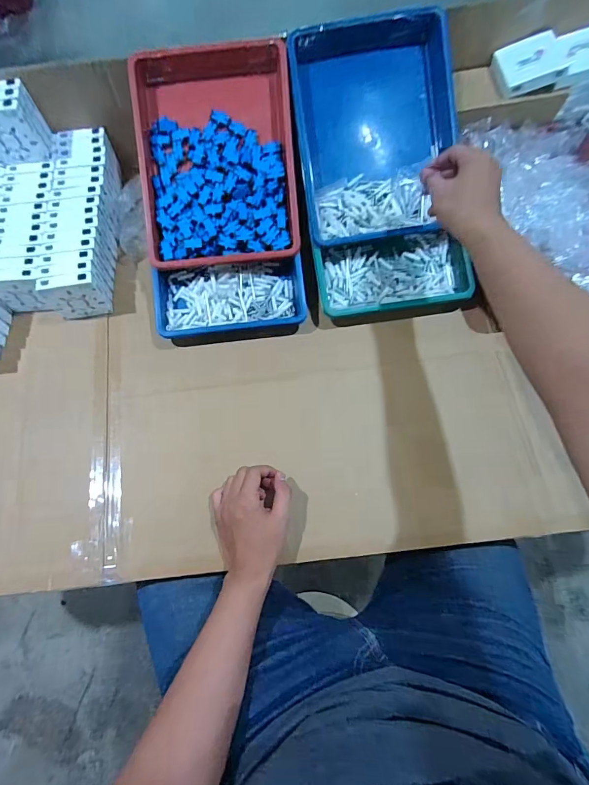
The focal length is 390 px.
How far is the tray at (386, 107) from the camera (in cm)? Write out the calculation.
Edges: (371, 17), (371, 241)
Real span ≈ 34.5 cm
Span in pixels = 241 − 17 = 224 px
Depth = focal length × real span / span in pixels = 390 × 34.5 / 224 = 60.1 cm
